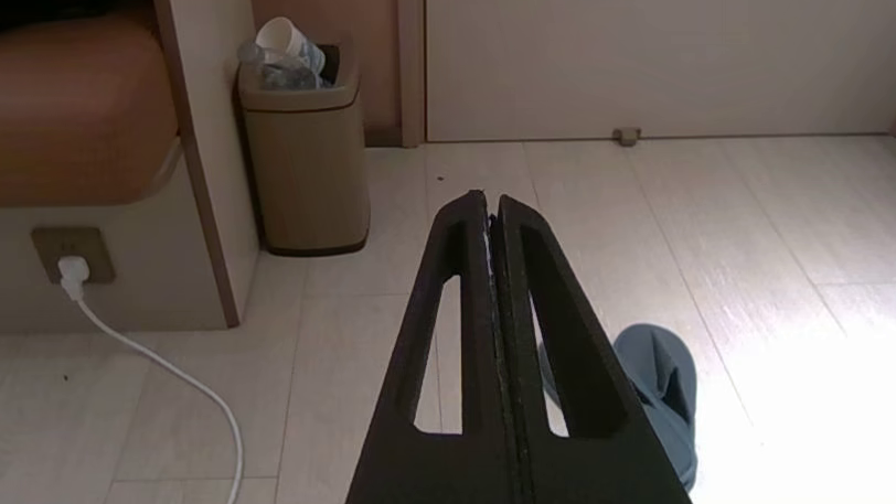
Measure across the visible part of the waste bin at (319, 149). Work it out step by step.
Real span ~ 16.7 cm
Edges: (251, 161), (363, 142)
Apparent span = sqrt((363 - 251)**2 + (161 - 142)**2) = 114 px
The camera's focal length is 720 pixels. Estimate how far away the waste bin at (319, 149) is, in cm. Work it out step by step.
Depth = focal length * real span / apparent span = 720 * 16.7 / 114 = 105.5 cm
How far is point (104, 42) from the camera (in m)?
0.75
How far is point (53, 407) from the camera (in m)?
0.93
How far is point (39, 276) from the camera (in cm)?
95.6
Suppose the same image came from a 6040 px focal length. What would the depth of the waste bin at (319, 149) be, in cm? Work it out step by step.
Depth = focal length * real span / apparent span = 6040 * 16.7 / 114 = 884.8 cm
